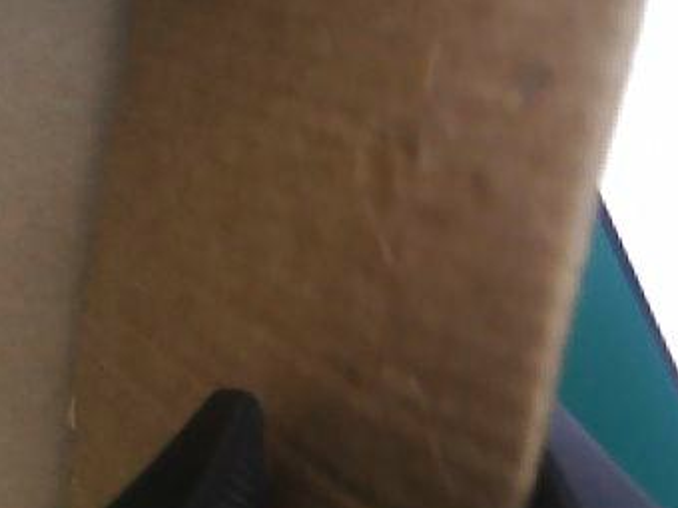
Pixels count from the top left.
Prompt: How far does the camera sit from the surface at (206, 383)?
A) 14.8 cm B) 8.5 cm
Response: A

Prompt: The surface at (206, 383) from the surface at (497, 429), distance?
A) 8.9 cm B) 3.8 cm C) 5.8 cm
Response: C

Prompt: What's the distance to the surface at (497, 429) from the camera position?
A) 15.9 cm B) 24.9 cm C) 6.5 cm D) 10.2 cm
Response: D

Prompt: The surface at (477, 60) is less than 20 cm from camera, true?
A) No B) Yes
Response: B

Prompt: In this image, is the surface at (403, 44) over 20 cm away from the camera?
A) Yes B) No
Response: B

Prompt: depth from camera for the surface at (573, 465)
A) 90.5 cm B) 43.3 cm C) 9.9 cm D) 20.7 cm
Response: C

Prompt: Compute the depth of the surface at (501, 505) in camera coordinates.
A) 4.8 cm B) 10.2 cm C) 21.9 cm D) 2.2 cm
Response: B

